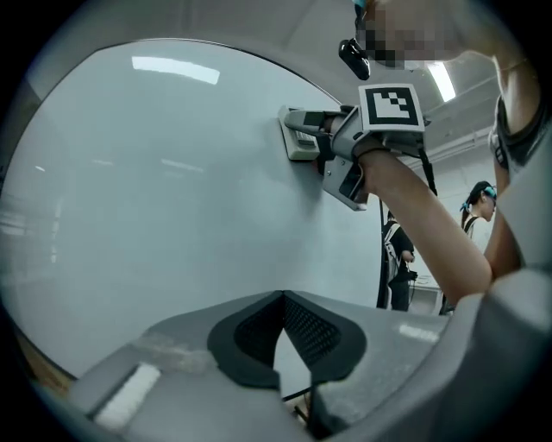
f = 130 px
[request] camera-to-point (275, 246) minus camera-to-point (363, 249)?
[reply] -3.6 in.
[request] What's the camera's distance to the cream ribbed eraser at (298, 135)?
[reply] 7.5 in.
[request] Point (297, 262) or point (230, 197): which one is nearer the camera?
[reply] Point (230, 197).
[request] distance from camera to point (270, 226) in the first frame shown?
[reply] 6.4 in.
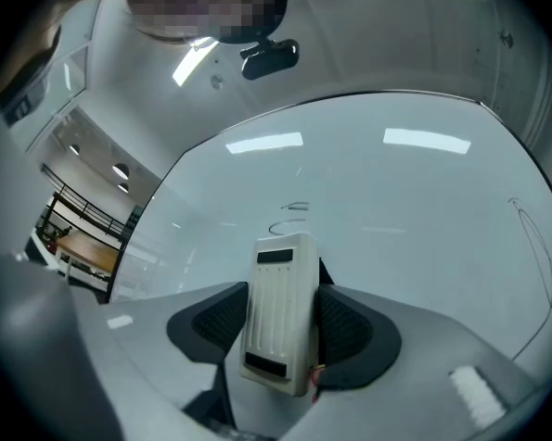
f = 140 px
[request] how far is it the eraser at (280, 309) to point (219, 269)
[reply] 4.4 in.
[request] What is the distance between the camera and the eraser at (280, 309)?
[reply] 3.3 in.
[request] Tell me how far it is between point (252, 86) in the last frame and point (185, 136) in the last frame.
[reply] 54.0 in.
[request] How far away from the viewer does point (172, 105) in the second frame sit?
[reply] 56.5 in.
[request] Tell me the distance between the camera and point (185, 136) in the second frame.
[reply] 76.7 in.
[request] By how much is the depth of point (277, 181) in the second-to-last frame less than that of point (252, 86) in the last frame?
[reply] 60.0 in.
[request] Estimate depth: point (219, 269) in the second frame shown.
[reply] 6.6 in.
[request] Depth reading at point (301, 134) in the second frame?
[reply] 9.6 in.
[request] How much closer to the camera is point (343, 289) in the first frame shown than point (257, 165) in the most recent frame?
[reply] 1.6 in.
